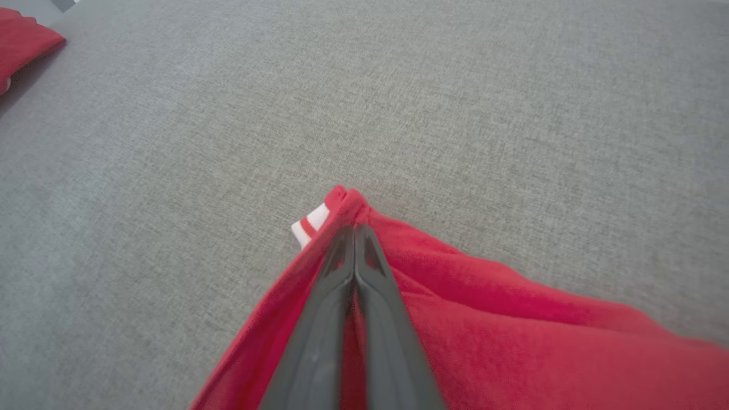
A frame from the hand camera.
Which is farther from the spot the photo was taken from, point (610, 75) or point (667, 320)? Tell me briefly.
For point (610, 75) versus point (667, 320), the deeper object is point (610, 75).

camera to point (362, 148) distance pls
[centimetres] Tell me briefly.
The distance between the lens and point (362, 148) is 12.4 centimetres.

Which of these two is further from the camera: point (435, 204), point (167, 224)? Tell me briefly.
Between point (435, 204) and point (167, 224), the more distant from the lens is point (167, 224).

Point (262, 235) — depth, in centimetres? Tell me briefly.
Along the camera's viewing axis, point (262, 235) is 11.7 centimetres out.

